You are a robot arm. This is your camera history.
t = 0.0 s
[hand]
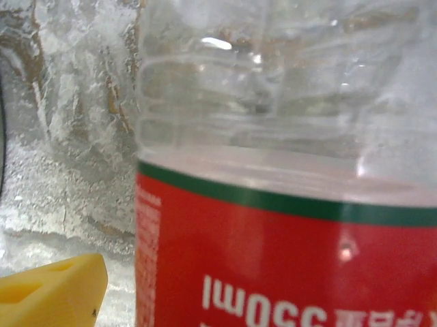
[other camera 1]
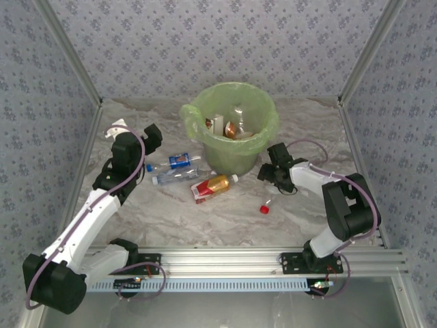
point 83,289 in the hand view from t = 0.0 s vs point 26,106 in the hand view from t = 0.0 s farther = Point 26,106 in the hand view from t = 0.0 s.
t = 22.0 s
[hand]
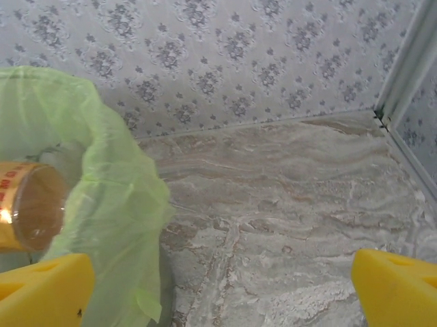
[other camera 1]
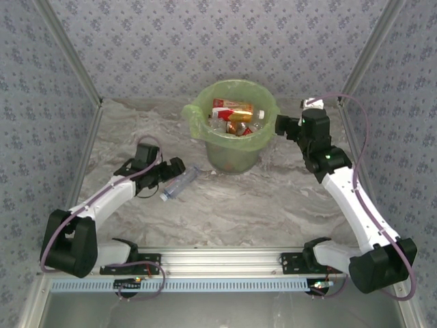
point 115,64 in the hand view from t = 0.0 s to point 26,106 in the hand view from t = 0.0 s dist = 4.1 cm.
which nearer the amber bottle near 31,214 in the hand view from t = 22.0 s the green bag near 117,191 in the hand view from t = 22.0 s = The green bag.
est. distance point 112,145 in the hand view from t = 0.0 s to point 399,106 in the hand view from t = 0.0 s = 9.9 cm.
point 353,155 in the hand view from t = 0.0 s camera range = 8.7 cm.
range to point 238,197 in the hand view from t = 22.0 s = 44.9 cm.
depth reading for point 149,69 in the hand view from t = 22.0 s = 46.8 cm.
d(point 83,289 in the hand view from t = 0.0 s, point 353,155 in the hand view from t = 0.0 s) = 9.5 cm.
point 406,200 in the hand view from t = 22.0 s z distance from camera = 41.4 cm.
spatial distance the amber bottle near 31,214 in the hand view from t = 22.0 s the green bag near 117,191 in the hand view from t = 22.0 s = 9.8 cm.
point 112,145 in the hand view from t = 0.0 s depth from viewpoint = 10.0 cm.
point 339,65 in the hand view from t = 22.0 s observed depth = 49.2 cm.
